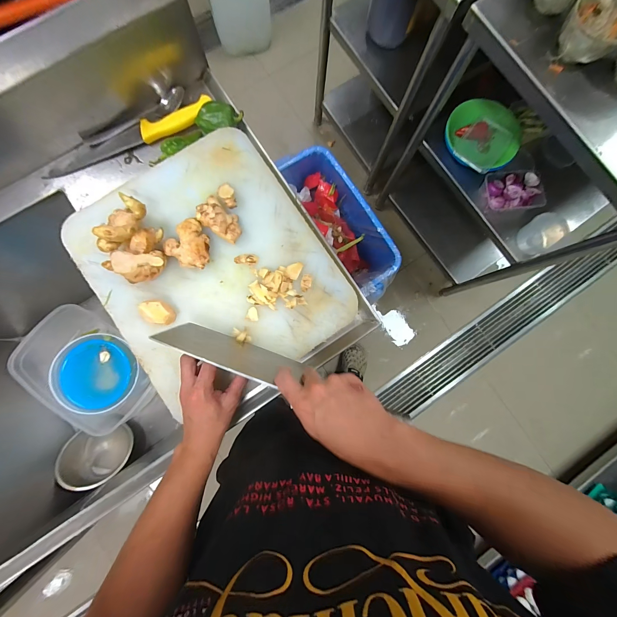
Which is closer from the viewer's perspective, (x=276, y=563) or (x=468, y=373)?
(x=276, y=563)

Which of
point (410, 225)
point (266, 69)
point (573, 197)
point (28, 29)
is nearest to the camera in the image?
point (28, 29)

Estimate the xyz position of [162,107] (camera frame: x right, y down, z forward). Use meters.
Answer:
(-0.267, -0.368, 0.520)

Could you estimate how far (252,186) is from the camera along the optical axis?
0.474 metres

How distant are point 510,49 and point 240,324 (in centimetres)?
74.4

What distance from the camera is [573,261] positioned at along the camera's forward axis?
129.1cm

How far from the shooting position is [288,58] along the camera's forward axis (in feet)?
4.886

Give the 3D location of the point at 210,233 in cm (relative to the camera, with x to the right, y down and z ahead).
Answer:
(-16.0, -12.2, 46.4)

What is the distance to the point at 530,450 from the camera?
51.53 inches

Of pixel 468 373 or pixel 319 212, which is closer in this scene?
pixel 319 212

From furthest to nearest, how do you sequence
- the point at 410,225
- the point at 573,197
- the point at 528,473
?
the point at 410,225 > the point at 573,197 > the point at 528,473

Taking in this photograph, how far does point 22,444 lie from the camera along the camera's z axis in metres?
0.696

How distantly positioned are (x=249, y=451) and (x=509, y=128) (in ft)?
3.647

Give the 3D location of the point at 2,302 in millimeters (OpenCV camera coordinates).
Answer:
(-819, -15, 760)

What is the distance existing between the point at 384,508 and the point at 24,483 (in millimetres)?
883

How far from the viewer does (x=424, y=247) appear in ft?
4.421

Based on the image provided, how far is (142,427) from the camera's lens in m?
0.869

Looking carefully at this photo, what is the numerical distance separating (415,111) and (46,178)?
3.315ft

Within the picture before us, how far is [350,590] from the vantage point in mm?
180

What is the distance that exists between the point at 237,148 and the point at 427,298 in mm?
1191

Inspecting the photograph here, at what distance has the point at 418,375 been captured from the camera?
1383 millimetres

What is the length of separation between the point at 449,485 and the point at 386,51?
124.3 centimetres

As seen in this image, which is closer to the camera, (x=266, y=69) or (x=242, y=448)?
(x=242, y=448)
